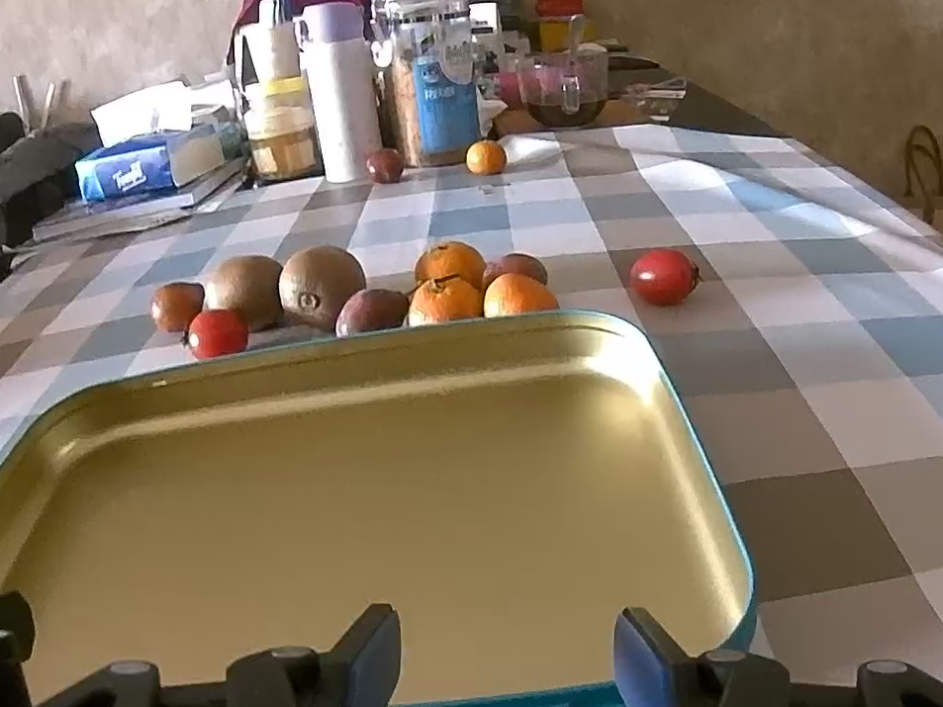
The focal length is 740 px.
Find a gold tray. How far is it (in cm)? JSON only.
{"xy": [511, 482], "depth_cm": 29.7}
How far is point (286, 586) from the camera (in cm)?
25.9
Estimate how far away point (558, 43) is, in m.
1.524
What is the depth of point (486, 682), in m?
0.220
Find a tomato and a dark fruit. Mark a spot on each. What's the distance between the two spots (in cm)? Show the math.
Tomato: at (665, 276), depth ≈ 40.1 cm
Dark fruit: at (379, 308), depth ≈ 38.3 cm
Difference in the image plane ≈ 15.7 cm
Depth difference = 40.1 - 38.3 = 1.8 cm
Straight-line distance = √(difference in the image plane² + depth difference²) = √(15.7² + 1.8²) = 15.8 cm
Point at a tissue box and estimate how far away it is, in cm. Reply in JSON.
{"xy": [164, 160], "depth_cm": 71.3}
